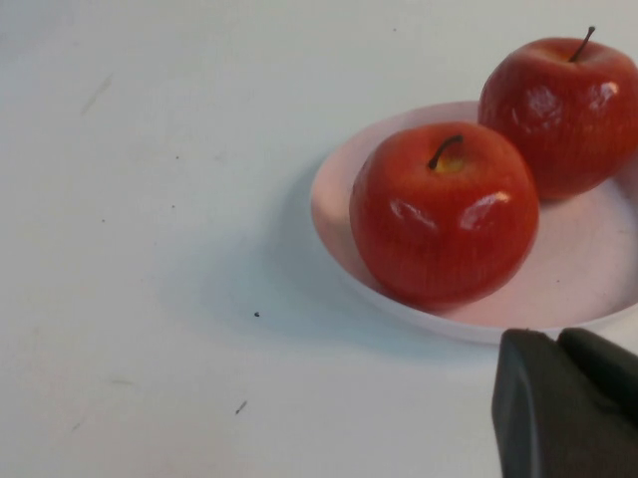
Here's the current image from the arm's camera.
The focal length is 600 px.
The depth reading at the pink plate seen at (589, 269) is 29.1 cm.
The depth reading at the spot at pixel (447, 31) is 50.4 cm.
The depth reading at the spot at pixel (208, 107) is 45.8 cm.
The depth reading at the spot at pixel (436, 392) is 25.2 cm.
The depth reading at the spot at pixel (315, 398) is 25.7 cm.
